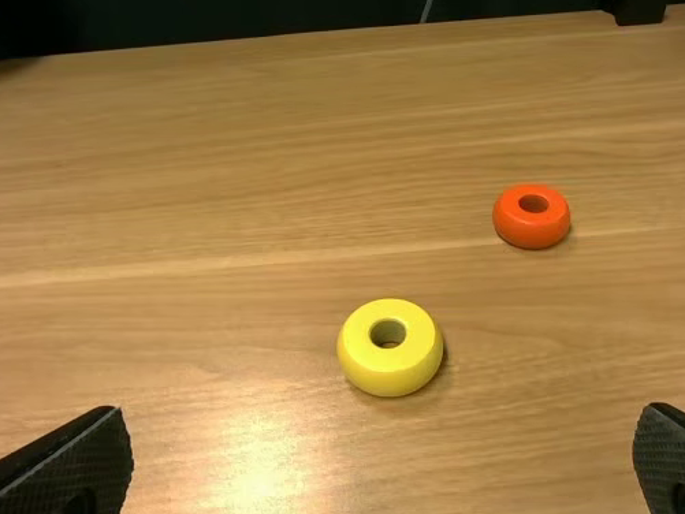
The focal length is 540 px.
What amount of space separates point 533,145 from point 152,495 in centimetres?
31.7

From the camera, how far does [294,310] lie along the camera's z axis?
11.16 inches

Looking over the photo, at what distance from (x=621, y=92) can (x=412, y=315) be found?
306 mm

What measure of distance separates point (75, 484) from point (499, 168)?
0.332m

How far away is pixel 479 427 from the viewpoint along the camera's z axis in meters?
0.223

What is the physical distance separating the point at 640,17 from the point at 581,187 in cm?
29.9

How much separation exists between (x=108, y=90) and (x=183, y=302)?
0.310 m

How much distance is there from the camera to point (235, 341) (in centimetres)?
27.3

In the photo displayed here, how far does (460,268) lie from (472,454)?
4.27 inches

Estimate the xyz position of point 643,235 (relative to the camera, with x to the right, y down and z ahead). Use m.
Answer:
(0.173, -0.012, 0.296)

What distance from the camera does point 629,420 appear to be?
0.217m

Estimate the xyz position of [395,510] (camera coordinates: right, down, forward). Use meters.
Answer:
(0.020, 0.097, 0.203)

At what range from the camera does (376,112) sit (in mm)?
430

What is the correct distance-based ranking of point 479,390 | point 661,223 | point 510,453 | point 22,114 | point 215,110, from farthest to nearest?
1. point 22,114
2. point 215,110
3. point 661,223
4. point 479,390
5. point 510,453

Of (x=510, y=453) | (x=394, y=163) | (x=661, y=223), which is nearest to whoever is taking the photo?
(x=510, y=453)

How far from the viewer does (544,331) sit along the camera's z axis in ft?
0.838

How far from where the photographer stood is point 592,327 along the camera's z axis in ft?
0.834

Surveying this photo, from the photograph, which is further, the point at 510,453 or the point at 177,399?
the point at 177,399

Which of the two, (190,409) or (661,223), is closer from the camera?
(190,409)

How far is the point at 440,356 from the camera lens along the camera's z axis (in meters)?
0.240

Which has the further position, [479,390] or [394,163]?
[394,163]

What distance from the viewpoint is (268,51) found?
0.547 m

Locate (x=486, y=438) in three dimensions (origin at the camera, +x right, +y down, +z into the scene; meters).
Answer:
(0.060, 0.075, 0.219)
